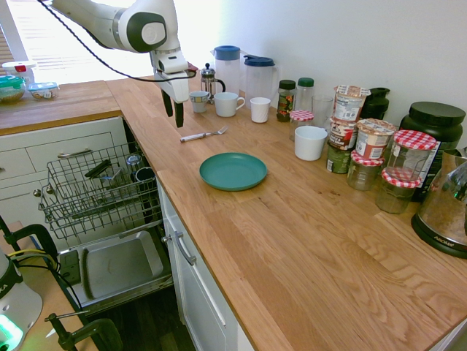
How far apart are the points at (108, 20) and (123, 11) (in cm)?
4.4
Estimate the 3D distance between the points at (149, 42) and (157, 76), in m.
0.199
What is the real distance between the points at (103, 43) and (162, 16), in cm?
16.1
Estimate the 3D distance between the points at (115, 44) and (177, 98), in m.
0.188
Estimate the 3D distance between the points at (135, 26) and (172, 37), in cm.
12.2
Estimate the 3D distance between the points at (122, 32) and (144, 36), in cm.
4.6
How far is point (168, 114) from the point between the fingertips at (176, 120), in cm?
4.2
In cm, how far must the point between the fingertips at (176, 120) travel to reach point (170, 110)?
4.5
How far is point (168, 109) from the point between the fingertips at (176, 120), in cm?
4.8
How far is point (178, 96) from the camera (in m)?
0.749
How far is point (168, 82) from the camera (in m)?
0.775
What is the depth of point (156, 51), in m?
0.728
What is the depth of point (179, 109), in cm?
81.5
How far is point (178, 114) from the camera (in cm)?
82.6
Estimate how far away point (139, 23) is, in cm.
62.0
